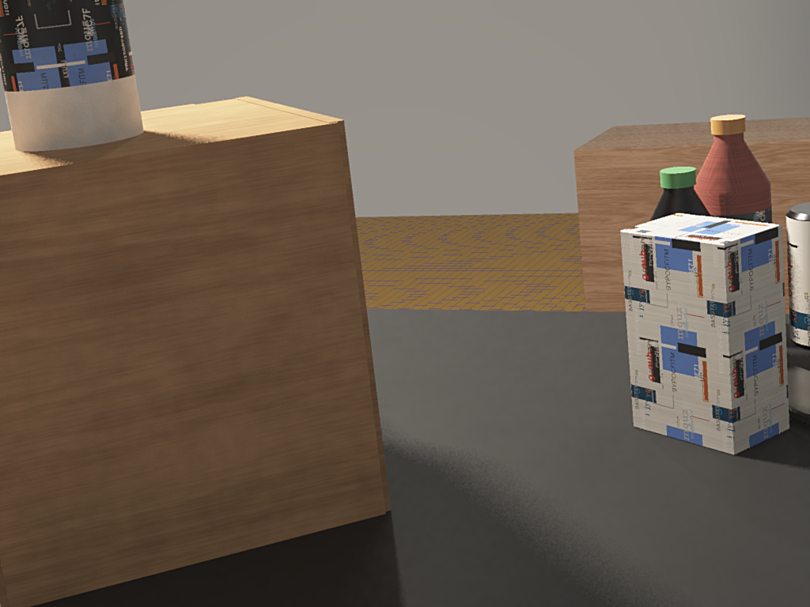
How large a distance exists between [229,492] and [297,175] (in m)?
0.21

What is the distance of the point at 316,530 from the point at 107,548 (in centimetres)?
14.2

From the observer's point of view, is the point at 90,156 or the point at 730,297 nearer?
the point at 90,156

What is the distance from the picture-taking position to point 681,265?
0.96 m

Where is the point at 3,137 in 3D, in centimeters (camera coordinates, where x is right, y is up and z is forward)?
(-30.0, 12.4, 99.7)

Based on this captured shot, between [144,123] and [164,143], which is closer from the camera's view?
[164,143]

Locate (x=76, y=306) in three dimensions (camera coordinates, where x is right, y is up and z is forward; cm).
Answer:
(-20.3, -0.2, 82.4)

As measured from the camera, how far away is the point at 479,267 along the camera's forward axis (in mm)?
5157

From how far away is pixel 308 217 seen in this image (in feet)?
2.85

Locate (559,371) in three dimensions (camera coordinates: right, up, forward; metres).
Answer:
(0.138, -0.061, 1.190)

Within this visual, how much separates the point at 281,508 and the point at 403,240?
16.055 feet

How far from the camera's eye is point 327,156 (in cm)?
86.3

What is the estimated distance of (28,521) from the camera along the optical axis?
840 millimetres

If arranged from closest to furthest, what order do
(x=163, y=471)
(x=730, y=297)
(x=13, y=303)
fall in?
(x=13, y=303) < (x=163, y=471) < (x=730, y=297)

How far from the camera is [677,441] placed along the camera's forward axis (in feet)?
3.29

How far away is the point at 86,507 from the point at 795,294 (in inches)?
25.42

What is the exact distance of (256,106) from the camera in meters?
1.01

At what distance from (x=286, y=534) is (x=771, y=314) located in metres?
0.38

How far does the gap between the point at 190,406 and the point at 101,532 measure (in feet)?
0.32

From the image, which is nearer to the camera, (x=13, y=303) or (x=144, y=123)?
(x=13, y=303)

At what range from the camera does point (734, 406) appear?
956mm

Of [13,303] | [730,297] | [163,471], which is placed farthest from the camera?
[730,297]

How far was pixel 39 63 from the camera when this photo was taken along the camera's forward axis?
0.87m
